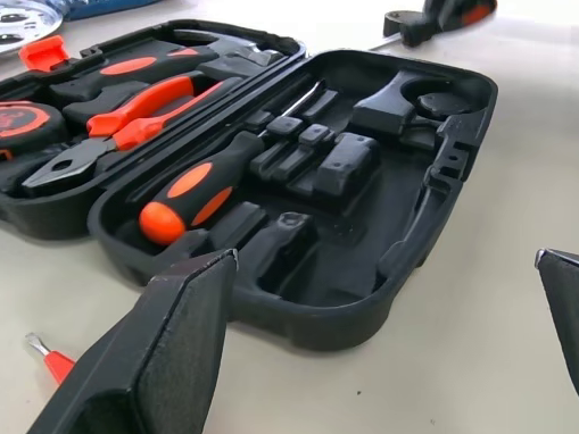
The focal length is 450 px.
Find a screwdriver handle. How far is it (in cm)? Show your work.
Location: (199, 190)
Opposite edges: (188, 169), (219, 206)
Apparent size = sqrt((219 - 188)^2 + (206 - 169)^2) = 48 px
Real size: about 2.3 cm
Depth = focal length * real size / apparent size = 450 * 2.3 / 48 = 21.6 cm
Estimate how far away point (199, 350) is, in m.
0.079
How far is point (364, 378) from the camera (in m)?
0.170
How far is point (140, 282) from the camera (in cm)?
19.0
